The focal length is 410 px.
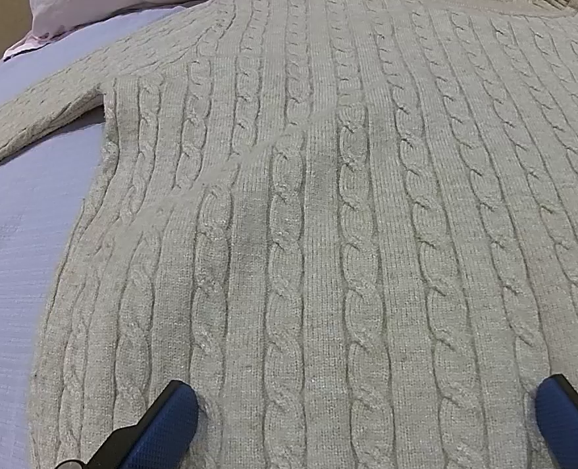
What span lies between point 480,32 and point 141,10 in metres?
0.318

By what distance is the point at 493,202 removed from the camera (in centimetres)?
13.2

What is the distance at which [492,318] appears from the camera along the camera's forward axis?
106mm

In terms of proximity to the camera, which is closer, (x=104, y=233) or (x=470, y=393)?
(x=470, y=393)

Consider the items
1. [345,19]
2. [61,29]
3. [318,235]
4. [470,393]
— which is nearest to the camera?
[470,393]

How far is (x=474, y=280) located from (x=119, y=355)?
111 millimetres

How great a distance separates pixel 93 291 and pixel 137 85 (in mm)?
114

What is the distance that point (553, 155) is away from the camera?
144mm

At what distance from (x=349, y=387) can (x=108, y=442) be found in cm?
6.3

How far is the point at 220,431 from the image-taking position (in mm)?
100

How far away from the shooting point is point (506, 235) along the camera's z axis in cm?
12.2

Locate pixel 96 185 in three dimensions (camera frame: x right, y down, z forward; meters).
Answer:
(-0.087, -0.023, 0.168)

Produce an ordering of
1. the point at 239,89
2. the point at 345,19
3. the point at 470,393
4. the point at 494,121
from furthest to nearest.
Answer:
the point at 345,19
the point at 239,89
the point at 494,121
the point at 470,393

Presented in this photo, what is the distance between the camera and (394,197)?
0.140 metres

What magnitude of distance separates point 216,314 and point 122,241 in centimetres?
5.0

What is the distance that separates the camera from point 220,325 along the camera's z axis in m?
0.117

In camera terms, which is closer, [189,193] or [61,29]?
[189,193]

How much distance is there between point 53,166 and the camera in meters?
0.208

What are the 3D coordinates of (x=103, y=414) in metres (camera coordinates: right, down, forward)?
(-0.057, 0.050, 0.103)

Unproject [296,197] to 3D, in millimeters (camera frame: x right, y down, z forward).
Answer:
(2, -13, 143)

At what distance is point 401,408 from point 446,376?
1.5 cm

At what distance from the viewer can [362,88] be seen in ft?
0.611

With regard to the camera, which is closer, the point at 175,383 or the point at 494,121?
the point at 175,383
